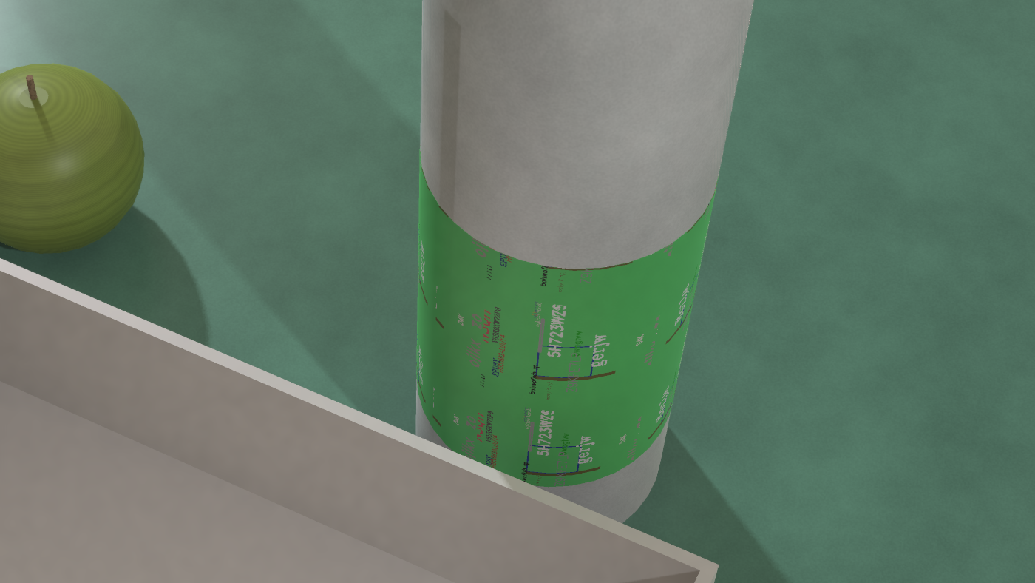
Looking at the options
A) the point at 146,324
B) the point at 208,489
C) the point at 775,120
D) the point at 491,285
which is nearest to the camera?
the point at 491,285

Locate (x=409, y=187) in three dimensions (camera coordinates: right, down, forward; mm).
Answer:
(-42, -41, 755)

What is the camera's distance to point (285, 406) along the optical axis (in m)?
0.61

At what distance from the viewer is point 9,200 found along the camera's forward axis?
681 millimetres

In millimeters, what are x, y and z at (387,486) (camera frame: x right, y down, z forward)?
(-42, 63, 617)

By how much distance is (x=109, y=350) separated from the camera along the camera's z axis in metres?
0.63

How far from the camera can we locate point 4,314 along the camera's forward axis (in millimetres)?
647

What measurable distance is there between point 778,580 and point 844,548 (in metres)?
0.03

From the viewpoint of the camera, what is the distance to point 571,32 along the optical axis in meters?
0.47

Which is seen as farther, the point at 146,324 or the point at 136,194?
the point at 136,194

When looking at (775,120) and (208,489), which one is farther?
(775,120)

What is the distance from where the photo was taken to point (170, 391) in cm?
63.5

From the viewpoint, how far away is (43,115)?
2.237 feet

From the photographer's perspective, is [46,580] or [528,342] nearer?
[528,342]

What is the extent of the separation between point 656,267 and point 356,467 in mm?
131

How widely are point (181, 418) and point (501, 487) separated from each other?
0.409 ft

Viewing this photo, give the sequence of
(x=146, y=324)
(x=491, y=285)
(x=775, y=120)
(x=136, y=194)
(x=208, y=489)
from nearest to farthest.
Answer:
(x=491, y=285) < (x=146, y=324) < (x=208, y=489) < (x=136, y=194) < (x=775, y=120)

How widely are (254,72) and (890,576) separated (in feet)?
1.08

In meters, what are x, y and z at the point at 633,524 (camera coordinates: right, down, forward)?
(0.040, 0.081, 0.666)

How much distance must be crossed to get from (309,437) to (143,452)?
84 mm

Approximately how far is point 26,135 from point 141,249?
0.07 meters

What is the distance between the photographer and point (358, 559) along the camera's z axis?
649 mm

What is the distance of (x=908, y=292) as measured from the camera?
73.5 cm
